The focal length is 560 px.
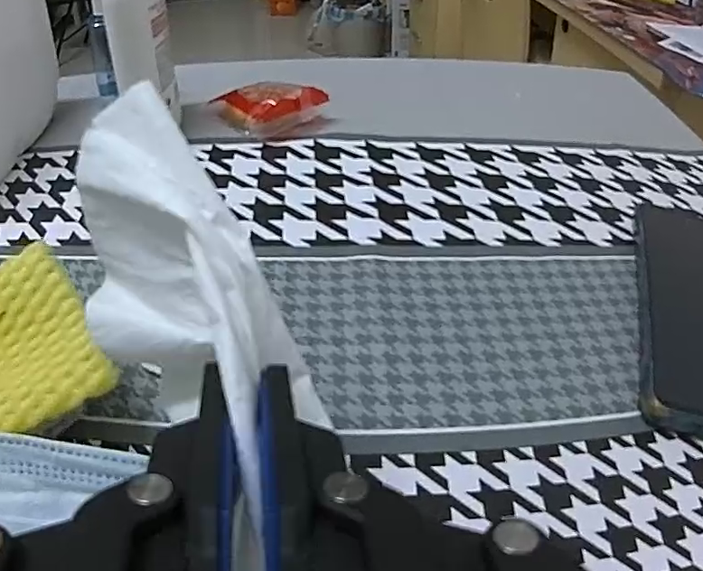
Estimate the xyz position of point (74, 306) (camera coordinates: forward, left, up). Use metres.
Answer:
(0.185, 0.100, -0.009)

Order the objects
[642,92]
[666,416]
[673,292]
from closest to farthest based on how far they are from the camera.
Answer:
[666,416] < [673,292] < [642,92]

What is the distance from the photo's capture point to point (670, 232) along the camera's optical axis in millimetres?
291

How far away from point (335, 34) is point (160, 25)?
7.381ft

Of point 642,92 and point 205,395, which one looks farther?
point 642,92

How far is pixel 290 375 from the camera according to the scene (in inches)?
4.76

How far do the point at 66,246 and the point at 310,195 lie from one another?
148mm

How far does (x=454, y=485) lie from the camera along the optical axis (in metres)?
0.20

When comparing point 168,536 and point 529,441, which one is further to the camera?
point 529,441

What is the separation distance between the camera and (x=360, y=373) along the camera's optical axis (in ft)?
0.76

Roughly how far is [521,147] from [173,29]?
312.3 cm

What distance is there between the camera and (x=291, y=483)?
0.08m

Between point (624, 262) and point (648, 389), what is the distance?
0.10m

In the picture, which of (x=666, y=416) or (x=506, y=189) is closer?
(x=666, y=416)

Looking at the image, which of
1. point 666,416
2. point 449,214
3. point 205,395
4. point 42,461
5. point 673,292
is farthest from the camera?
point 449,214

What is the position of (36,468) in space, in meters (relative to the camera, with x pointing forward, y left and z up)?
(0.142, 0.092, -0.058)

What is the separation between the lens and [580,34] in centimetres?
77.4

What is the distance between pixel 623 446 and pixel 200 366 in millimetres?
179

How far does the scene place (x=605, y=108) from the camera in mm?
448

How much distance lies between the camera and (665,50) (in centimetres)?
61.2

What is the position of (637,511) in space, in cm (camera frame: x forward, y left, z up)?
(18.4, -11.6, -8.9)

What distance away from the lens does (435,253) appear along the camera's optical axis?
293mm

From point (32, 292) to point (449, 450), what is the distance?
0.557 ft
